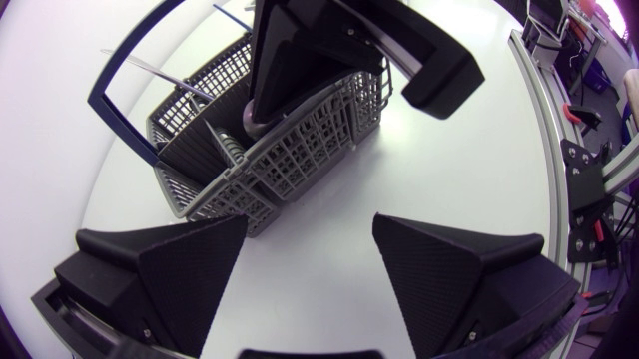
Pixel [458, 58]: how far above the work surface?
Its height is 20.1 cm.
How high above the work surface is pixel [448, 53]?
It's 20.1 cm up.
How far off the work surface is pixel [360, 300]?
It's 0.0 cm up.
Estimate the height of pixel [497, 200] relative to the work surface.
It's 0.0 cm up.
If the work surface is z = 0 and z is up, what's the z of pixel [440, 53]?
It's 20.1 cm up.
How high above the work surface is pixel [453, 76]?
It's 19.8 cm up.
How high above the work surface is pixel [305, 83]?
It's 15.1 cm up.
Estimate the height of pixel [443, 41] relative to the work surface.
Its height is 20.2 cm.
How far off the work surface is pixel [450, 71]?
It's 19.9 cm up.
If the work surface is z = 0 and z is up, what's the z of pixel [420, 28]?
It's 20.2 cm up.
